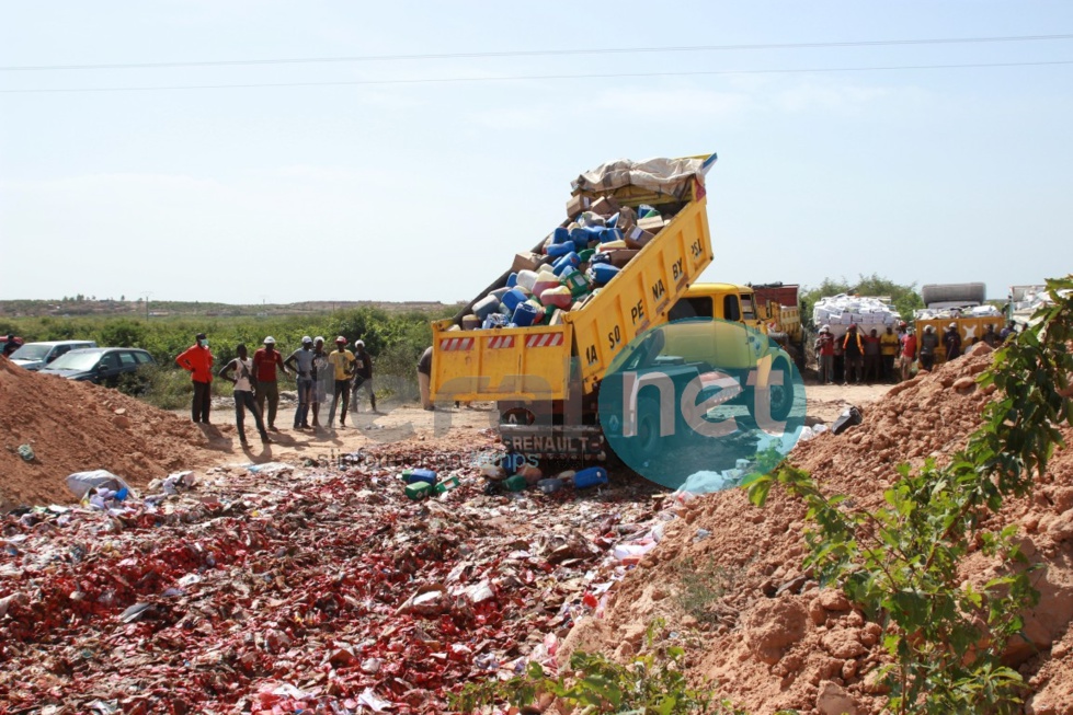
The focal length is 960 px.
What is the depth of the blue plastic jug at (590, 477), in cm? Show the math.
Endpoints: (572, 481), (607, 473)
Actual size ~ 35.0 cm
Apparent size = sqrt((607 - 572)**2 + (481 - 473)**2) = 36 px
Depth = focal length * actual size / apparent size = 960 * 35.0 / 36 = 933.3 cm
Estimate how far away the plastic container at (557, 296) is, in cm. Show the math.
Endpoints: (539, 297), (572, 297)
Actual size ~ 35.2 cm
Apparent size = 572 - 539 = 33 px
Depth = focal length * actual size / apparent size = 960 * 35.2 / 33 = 1024.0 cm
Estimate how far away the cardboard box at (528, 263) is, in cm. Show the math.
Endpoints: (511, 266), (542, 263)
Actual size ~ 36.6 cm
Apparent size = sqrt((542 - 511)**2 + (266 - 263)**2) = 31 px
Depth = focal length * actual size / apparent size = 960 * 36.6 / 31 = 1133.4 cm
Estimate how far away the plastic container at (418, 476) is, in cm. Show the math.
Endpoints: (403, 475), (437, 477)
Actual size ~ 36.0 cm
Apparent size = sqrt((437 - 403)**2 + (477 - 475)**2) = 34 px
Depth = focal length * actual size / apparent size = 960 * 36.0 / 34 = 1016.5 cm
